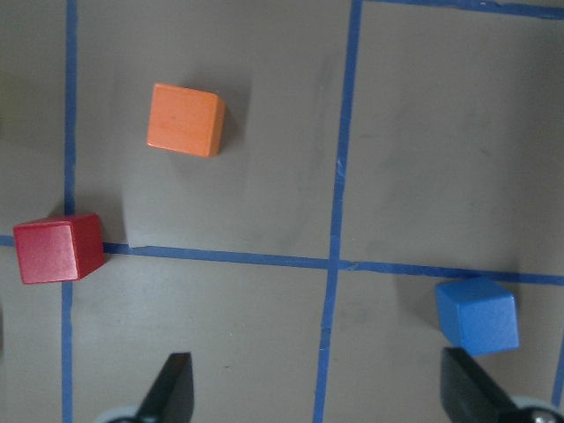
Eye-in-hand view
<question>For the fingers to point straight at the red block at [59, 248], how much horizontal and vertical travel is needed?</question>
<answer>Left by 191 millimeters / up by 9 millimeters.</answer>
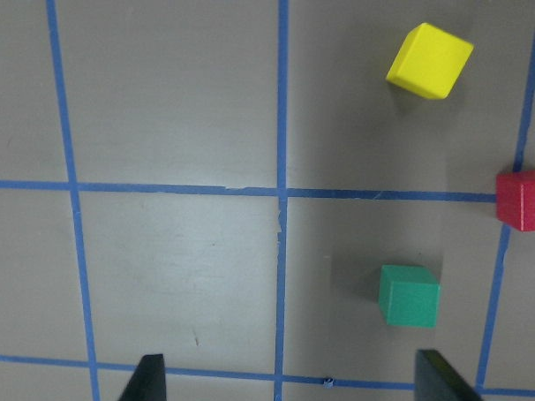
<question>For the fingers to point straight at the yellow cube at [432, 57], how much horizontal and vertical travel is needed?</question>
<answer>Right by 139 millimeters / up by 169 millimeters.</answer>
